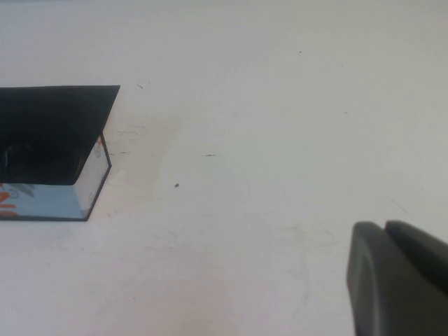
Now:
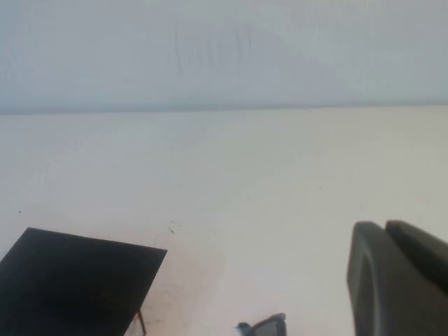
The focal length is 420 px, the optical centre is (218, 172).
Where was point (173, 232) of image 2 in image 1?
[141, 87]
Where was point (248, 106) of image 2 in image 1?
out of view
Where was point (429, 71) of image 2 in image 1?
out of view
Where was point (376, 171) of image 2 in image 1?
[356, 40]
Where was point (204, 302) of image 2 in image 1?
[173, 138]
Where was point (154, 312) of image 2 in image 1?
[119, 146]
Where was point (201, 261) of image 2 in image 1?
[170, 108]
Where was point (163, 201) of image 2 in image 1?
[131, 64]
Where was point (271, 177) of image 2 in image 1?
[247, 45]
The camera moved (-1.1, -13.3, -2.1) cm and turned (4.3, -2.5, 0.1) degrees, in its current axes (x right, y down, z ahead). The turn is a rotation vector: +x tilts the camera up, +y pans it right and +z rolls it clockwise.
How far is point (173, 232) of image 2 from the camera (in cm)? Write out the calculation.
Match in image 1: (141, 87)
Lens distortion: small
Corrected for the turn = (141, 87) rotated by (-4.3, 2.5, -0.1) degrees = (161, 120)
Disparity in y = 120 - 232 = -112 px
Pixels from centre = 120 - 172 = -52 px
Depth = (focal length * move down - pixels from centre * move ahead) / disparity = (420 * (-13.3) - (-52) * (-2.1)) / (-112) = (-5586 - 109.2) / (-112) = -5695.2 / (-112) = 50.9 cm
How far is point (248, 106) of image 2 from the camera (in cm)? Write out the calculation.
Match in image 1: out of view, so can't triangulate
Depth ~ 76.7 cm
